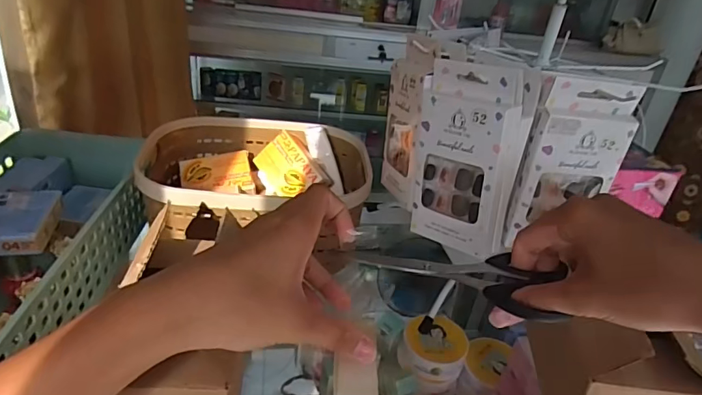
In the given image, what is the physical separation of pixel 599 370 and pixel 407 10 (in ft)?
5.657

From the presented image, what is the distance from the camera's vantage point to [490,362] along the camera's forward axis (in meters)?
0.615

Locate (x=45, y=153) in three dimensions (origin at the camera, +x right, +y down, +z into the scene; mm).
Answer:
(-302, -43, 466)

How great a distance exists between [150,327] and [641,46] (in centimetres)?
205.0

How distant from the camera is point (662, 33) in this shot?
182.8cm

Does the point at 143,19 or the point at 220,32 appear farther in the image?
the point at 220,32

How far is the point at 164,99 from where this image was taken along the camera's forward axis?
1.274m

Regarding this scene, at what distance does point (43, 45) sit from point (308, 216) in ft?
2.902

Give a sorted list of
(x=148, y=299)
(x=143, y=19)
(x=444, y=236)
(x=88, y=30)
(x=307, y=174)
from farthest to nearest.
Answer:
(x=143, y=19) > (x=88, y=30) > (x=307, y=174) > (x=444, y=236) > (x=148, y=299)

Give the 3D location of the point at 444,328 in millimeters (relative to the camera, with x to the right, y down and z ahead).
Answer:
(121, 169, 610)

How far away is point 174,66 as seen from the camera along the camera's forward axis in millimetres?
1308

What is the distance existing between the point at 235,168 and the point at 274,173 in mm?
42

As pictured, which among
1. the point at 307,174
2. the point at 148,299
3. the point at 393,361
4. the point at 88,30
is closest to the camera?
the point at 148,299

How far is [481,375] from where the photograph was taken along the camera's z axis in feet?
1.942

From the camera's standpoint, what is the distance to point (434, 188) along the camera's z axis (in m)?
0.386

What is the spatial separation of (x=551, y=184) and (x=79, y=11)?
0.934 metres

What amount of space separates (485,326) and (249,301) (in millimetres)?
598

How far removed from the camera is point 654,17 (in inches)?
72.03

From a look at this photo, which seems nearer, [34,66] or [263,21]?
[34,66]

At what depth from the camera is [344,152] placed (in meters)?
0.530

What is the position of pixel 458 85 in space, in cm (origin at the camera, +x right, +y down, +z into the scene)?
(8.1, -8.4, 35.3)

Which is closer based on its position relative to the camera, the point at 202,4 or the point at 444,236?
the point at 444,236

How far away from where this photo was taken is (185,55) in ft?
4.543
